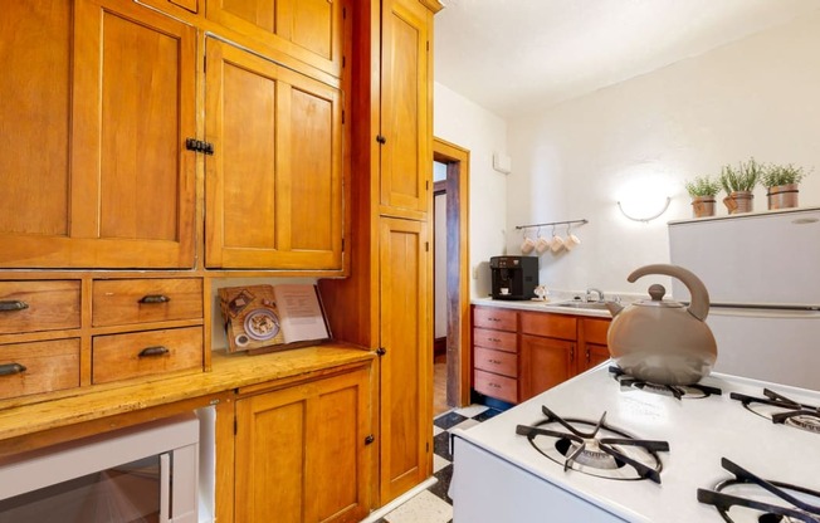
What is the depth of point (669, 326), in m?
0.922
